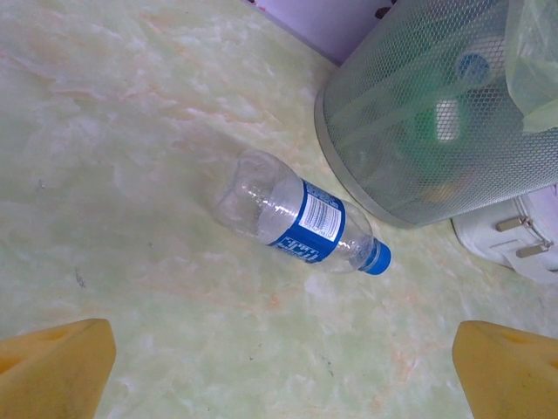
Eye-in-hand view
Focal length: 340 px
distance camera the bottle at pixel (299, 219)
9.3 in.
Distance between the bottle at pixel (299, 219) and the spot at (91, 384) please
6.6 in.
From where the camera sits, does the spot at (268, 368) lie nearer than the spot at (174, 34)?
Yes.
Of the two, the spot at (91, 384) and the spot at (162, 84), which is closest to the camera?
The spot at (91, 384).
Is the distance from the camera to the spot at (457, 394) greater than the distance to the spot at (264, 319)?
Yes.
How far away from the viewer does the spot at (74, 346) sit?
3.0 in.
